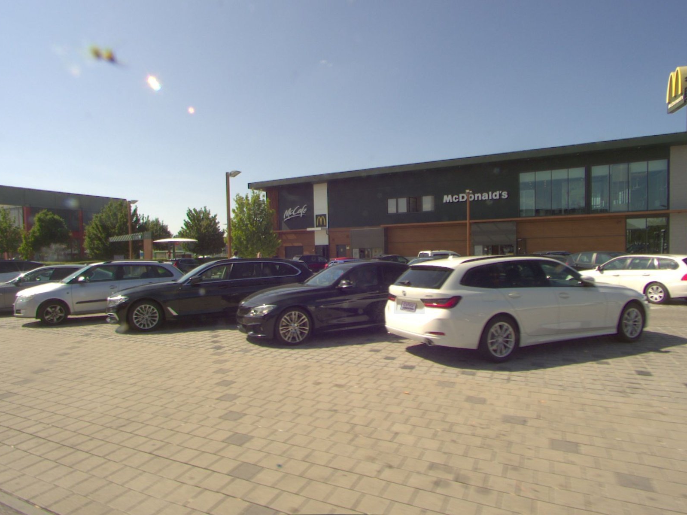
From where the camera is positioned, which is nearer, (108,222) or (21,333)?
(21,333)

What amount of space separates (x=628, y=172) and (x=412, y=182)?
1712 cm

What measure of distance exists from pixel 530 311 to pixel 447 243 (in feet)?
112

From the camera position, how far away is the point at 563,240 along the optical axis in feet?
116

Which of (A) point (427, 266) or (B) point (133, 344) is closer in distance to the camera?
(A) point (427, 266)

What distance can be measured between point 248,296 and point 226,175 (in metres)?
15.5

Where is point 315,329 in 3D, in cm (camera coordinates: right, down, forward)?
(-49, 123, 744)

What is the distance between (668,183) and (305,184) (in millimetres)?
30890

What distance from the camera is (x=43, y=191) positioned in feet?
213

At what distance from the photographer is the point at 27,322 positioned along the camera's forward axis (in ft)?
34.2

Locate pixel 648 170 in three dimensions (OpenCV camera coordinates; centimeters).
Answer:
(2326, -641, 3301)

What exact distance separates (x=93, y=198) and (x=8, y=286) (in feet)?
230

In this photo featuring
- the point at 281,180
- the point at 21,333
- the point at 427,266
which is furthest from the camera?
the point at 281,180

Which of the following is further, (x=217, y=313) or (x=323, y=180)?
(x=323, y=180)

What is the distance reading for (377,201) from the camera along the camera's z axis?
4222 centimetres

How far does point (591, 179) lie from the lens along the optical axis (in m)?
34.5

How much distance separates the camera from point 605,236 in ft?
112

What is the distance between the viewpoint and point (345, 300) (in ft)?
24.9

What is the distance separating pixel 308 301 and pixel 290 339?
0.82m

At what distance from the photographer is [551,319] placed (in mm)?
6258

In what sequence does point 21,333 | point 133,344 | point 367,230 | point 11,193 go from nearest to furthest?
point 133,344 < point 21,333 < point 367,230 < point 11,193

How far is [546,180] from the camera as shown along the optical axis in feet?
120

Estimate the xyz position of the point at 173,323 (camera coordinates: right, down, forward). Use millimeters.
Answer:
(-4080, 1524, 9957)
